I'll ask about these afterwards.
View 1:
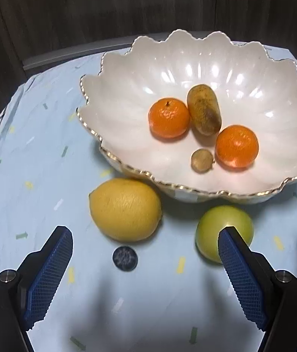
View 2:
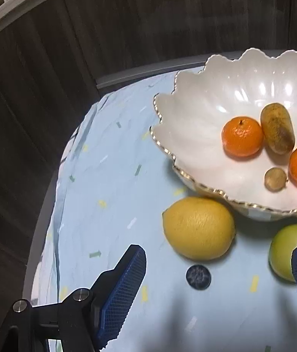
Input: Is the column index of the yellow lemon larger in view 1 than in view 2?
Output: No
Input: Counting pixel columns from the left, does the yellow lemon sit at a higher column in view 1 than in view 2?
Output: No
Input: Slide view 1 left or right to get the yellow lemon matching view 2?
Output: Right
